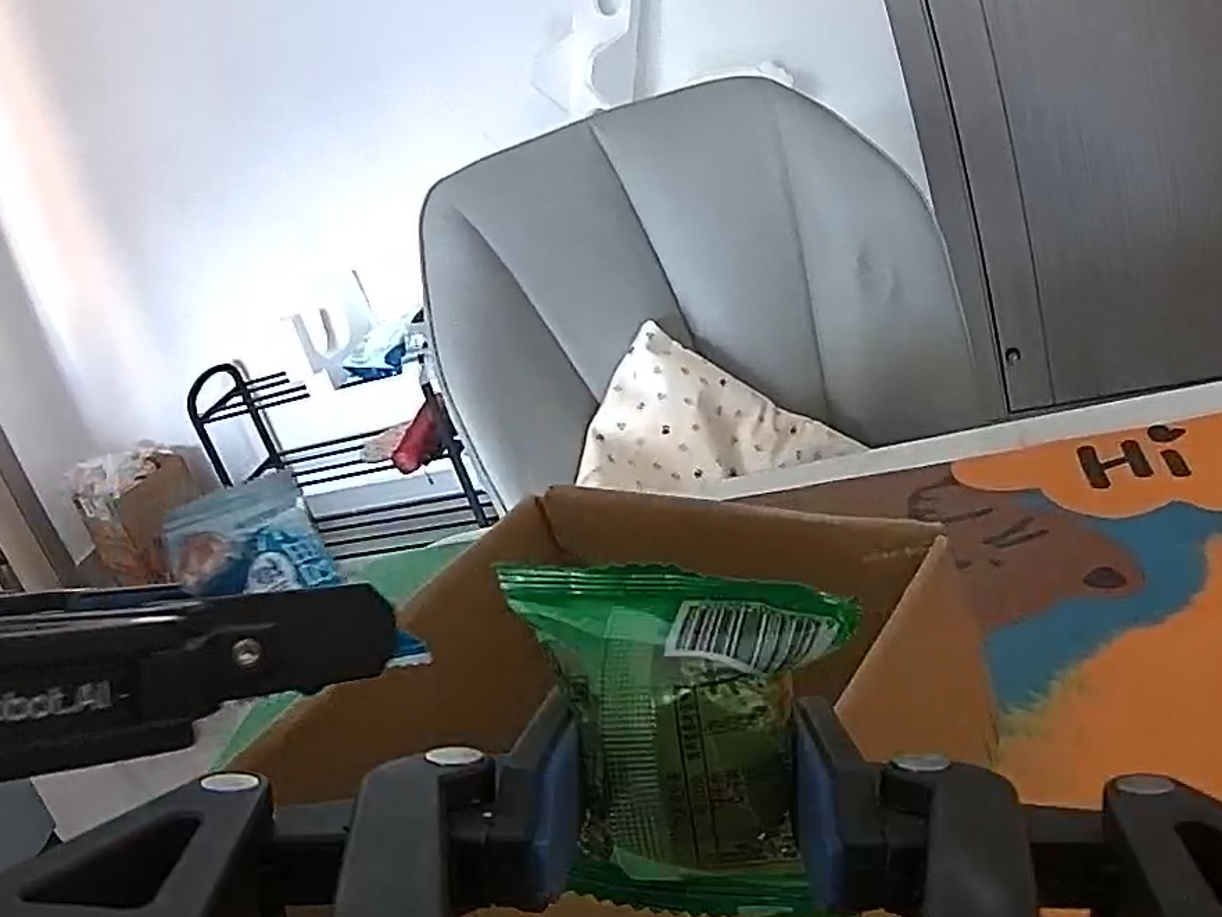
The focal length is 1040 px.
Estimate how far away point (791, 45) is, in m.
1.762
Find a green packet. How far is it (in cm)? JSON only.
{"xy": [676, 669], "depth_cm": 12.8}
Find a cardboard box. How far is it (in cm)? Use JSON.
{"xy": [907, 681], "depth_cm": 24.9}
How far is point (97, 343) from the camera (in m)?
2.364
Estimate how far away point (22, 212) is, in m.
2.210
